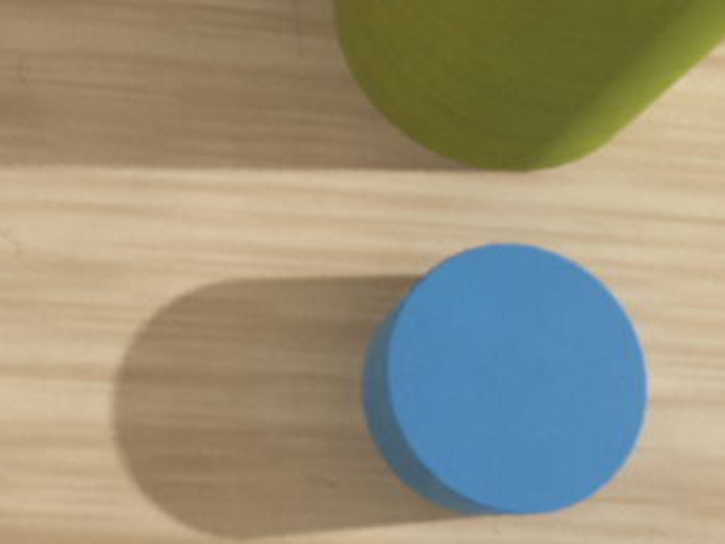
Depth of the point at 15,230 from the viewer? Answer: 21.0 cm.
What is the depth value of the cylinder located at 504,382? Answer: 19.5 cm.
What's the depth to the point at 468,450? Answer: 19.0 cm.
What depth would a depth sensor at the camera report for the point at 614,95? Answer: 19.6 cm.
